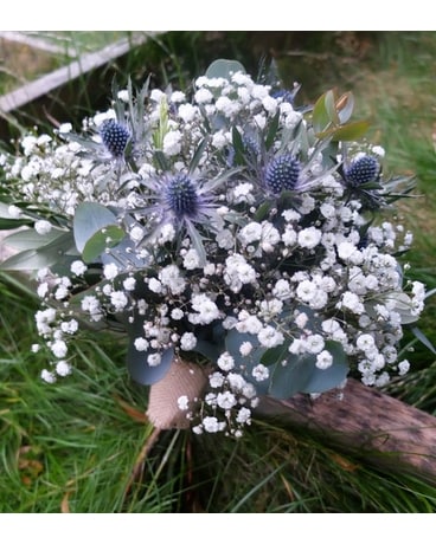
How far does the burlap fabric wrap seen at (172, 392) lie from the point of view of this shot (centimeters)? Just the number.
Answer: 117.8
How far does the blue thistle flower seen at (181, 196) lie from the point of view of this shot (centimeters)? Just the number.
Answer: 100.2
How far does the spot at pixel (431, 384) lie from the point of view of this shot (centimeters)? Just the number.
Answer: 136.1
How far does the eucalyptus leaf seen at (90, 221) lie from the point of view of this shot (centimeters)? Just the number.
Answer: 104.2
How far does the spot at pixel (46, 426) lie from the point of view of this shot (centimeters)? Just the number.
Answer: 149.4
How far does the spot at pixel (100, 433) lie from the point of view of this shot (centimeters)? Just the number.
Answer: 144.2
